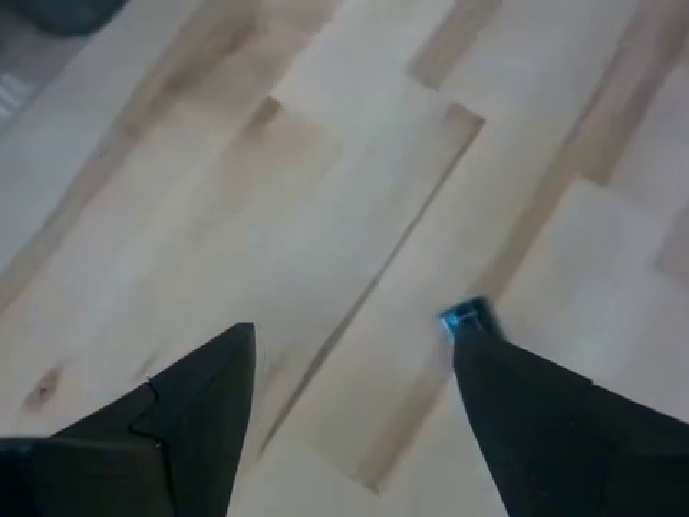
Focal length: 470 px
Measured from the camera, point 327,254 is 7.6 in away.
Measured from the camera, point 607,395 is 2.9 in away.
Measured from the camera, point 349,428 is 6.9 in away.
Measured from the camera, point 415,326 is 7.4 in away.
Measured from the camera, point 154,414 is 2.5 in away.
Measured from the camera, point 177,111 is 8.1 in away.
